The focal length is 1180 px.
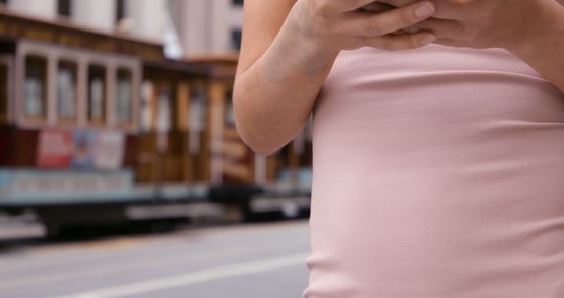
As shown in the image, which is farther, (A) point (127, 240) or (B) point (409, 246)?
(A) point (127, 240)

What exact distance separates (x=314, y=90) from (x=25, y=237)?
18.0 m

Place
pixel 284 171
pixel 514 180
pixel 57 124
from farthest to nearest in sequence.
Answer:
1. pixel 284 171
2. pixel 57 124
3. pixel 514 180

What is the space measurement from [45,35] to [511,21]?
1624 centimetres

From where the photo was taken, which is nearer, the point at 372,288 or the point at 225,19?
the point at 372,288

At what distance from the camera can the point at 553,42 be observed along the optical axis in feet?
4.22

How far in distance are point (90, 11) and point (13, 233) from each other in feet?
52.4

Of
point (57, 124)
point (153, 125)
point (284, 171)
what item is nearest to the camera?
point (57, 124)

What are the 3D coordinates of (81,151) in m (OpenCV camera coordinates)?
(-3.01, 0.03, 17.84)

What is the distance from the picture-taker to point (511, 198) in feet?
4.35

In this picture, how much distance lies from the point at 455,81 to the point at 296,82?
0.19 m

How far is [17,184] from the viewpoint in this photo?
53.9ft

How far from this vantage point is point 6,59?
53.8 feet

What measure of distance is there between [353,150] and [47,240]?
17.4 metres

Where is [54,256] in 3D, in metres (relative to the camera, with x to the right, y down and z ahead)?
(-2.92, 1.38, 15.25)

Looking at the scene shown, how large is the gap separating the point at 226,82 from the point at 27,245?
6.88m

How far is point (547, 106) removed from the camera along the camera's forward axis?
1.36 metres

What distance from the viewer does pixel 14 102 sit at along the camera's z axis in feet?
53.8

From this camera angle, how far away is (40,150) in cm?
1670

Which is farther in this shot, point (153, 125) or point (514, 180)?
point (153, 125)

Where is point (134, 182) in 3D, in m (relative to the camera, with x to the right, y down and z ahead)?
(-2.42, 0.55, 19.50)

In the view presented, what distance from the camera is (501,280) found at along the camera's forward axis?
132 centimetres

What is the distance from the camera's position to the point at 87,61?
59.1 ft
